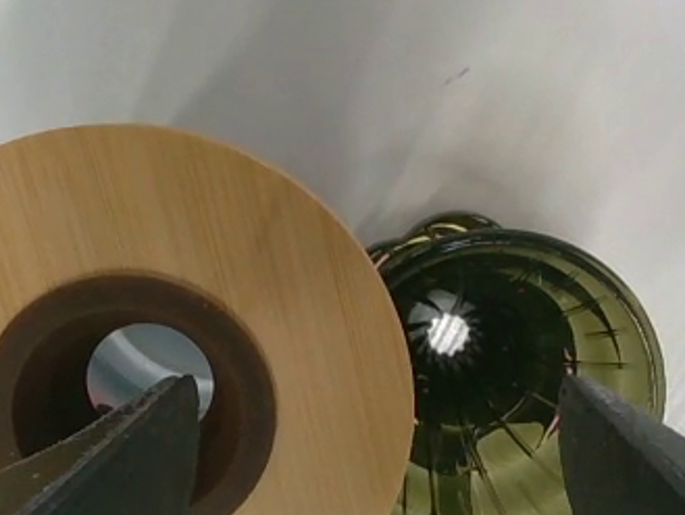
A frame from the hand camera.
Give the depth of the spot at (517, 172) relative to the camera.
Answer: Roughly 31.4cm.
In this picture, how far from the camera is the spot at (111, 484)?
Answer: Roughly 10.2cm.
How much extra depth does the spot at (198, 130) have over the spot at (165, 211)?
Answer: Roughly 13.7cm.
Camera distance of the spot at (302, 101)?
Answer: Roughly 30.7cm.
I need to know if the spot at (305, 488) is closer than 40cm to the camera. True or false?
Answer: True.
